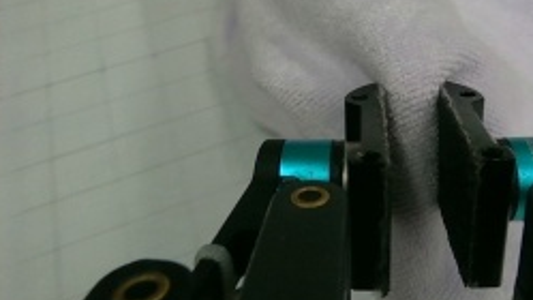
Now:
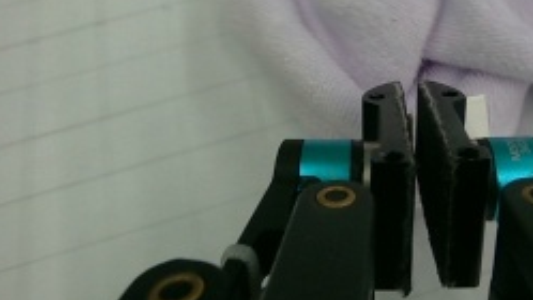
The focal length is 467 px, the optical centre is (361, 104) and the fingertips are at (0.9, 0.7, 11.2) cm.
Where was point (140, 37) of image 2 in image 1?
[135, 79]
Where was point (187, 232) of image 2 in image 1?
[185, 239]
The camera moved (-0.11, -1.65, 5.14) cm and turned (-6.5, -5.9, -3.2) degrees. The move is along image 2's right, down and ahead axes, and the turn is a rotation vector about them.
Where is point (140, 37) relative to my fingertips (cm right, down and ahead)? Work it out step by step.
In image 1: (135, 79)
Lens distortion: small
With the camera's turn undone = (135, 79) rotated by (6.5, 5.9, 3.2) degrees = (192, 17)
Disparity in x = 192 - 140 = 52 px
Pixels from centre = 192 - 361 = -169 px
Depth = (focal length · move right - pixels from centre · move ahead) / disparity = (467 · (-0.11) - (-169) · 5.14) / 52 = (-51.37 - (-868.66)) / 52 = 817.29 / 52 = 15.7 cm
Right of the camera = (x - centre x) · depth / focal length = (140 - 361) · 15.7 / 467 = -7.4 cm
Down from the camera = (y - centre y) · depth / focal length = (37 - 104) · 15.7 / 467 = -2.3 cm
Offset = (right, down, depth) - fingertips = (-7.4, -2.3, 15.7) - (0.9, 0.7, 11.2) = (-8.3, -3.0, 4.5) cm
Between the fingers? no
